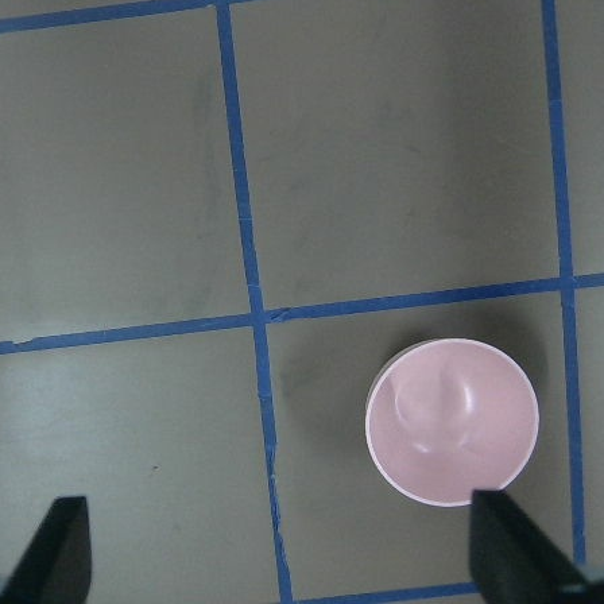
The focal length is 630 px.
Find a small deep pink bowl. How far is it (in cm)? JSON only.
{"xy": [452, 405], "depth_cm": 47.7}
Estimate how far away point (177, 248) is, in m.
0.472
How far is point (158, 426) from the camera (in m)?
0.488
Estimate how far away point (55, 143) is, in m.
0.463
